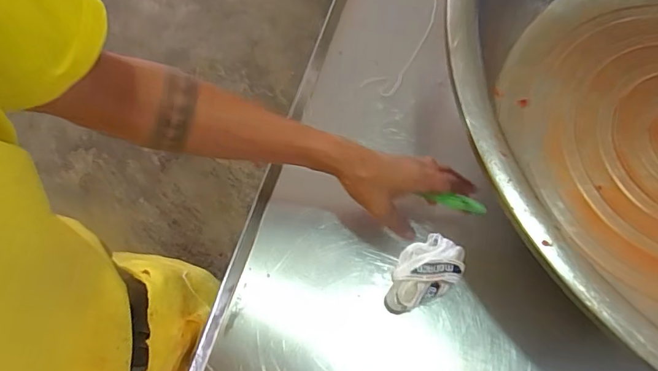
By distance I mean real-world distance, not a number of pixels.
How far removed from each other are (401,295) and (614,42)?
49.4 centimetres

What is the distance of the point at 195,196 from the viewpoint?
1.536 m

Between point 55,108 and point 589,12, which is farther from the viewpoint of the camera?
point 589,12

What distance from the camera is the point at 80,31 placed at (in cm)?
30.7

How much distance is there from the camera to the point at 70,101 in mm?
395

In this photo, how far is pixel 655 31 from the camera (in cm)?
70.0

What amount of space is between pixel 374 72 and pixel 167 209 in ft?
3.169

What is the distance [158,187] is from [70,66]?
1209 millimetres

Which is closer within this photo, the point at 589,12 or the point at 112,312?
the point at 112,312

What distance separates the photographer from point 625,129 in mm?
646

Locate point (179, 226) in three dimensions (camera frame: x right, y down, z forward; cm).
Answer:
(-45.4, 12.6, 142.7)

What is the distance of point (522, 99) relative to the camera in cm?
67.0

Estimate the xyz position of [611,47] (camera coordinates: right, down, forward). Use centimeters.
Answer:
(41.3, -20.2, 68.8)

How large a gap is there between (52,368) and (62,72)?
0.193m

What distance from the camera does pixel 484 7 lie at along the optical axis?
687mm

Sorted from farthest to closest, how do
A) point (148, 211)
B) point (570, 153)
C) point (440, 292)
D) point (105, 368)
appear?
point (148, 211) > point (570, 153) > point (440, 292) > point (105, 368)

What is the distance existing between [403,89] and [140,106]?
1.304 feet

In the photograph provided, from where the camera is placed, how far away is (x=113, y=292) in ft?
1.274

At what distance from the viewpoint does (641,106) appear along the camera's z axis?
65.9cm

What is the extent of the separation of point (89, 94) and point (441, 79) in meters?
0.456

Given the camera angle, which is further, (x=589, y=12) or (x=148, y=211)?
(x=148, y=211)

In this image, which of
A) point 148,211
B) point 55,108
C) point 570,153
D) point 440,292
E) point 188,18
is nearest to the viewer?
point 55,108

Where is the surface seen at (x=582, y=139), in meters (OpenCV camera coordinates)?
(0.349, -0.064, 0.647)
